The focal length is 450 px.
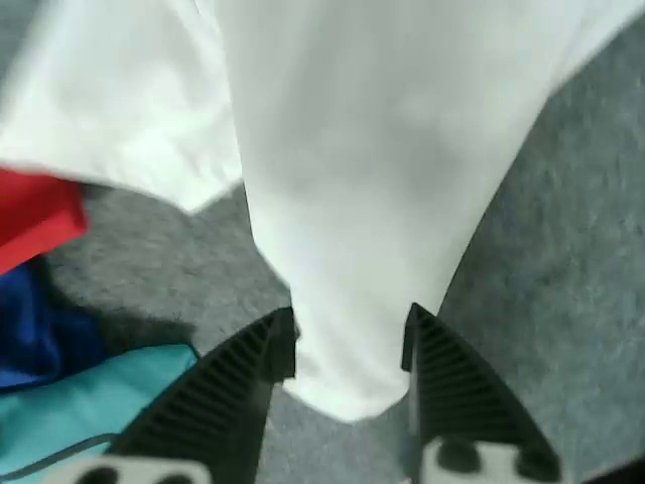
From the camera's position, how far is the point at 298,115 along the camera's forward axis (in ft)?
0.633

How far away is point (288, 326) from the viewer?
126mm

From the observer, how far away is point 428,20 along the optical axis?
0.625 ft

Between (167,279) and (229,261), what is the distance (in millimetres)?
33

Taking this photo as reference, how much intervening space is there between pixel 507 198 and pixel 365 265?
0.243ft

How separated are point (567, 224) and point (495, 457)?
0.571ft

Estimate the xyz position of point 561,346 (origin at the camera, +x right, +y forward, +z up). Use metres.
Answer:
(0.125, 0.237, -0.053)

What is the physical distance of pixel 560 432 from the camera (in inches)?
9.94

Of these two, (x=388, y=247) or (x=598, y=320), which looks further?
(x=598, y=320)

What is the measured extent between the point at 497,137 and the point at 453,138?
0.073 feet

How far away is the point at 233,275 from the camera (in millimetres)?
228

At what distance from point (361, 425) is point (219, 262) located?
0.391 feet

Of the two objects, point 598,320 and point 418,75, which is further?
point 598,320

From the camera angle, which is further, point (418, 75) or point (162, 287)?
point (162, 287)

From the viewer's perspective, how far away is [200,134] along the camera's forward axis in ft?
0.685

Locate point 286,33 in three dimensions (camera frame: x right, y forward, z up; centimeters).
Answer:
(-1.4, 18.6, 8.5)

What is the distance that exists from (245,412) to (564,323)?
0.649 feet

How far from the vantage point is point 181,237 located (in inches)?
8.76

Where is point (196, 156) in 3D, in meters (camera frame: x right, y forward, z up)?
(-0.058, 0.212, 0.040)

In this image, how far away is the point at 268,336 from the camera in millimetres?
117

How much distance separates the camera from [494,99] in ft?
0.657
